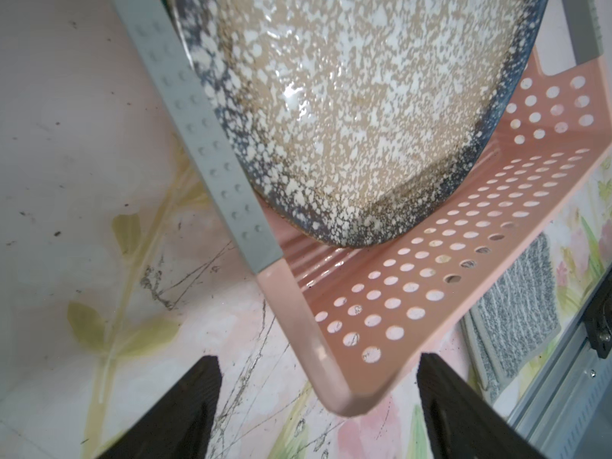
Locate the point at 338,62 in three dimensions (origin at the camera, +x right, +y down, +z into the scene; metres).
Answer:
(0.016, -0.078, 0.127)

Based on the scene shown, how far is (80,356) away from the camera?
0.132 m

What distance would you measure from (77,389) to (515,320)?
34.5 cm

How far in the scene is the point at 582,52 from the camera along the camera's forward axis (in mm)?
176

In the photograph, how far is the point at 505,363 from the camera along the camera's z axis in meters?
0.244

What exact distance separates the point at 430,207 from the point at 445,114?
6.7cm

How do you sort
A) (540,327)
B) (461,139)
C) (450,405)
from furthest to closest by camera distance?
1. (540,327)
2. (461,139)
3. (450,405)

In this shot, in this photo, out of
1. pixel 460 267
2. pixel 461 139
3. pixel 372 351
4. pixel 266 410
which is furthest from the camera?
pixel 461 139

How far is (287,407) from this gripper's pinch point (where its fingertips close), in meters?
0.099

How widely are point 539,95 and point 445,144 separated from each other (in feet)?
0.321

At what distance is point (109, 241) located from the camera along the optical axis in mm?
136

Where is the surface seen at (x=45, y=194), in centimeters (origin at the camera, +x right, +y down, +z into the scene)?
(-12.1, -1.5, 12.6)

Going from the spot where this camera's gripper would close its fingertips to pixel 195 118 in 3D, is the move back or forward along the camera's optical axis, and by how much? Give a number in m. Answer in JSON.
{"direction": "back", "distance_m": 0.022}

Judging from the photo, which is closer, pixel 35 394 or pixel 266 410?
pixel 35 394

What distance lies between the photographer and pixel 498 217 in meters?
0.165

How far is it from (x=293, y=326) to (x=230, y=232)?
3.5 centimetres

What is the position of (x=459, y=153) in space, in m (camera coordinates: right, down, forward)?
(0.130, -0.061, 0.210)

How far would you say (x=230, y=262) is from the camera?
157 millimetres

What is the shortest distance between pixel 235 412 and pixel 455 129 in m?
0.245

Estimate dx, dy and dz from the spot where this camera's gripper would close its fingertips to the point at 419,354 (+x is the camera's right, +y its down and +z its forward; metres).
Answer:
(0.042, 0.000, 0.010)

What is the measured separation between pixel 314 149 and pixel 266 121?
32mm

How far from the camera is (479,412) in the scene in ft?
0.218

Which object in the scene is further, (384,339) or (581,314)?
(581,314)

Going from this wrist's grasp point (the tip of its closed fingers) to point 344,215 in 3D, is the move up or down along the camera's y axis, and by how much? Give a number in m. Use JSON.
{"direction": "up", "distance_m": 0.057}

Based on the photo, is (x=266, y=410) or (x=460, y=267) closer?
(x=460, y=267)

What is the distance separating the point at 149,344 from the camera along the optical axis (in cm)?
14.3

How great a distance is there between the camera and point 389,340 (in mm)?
117
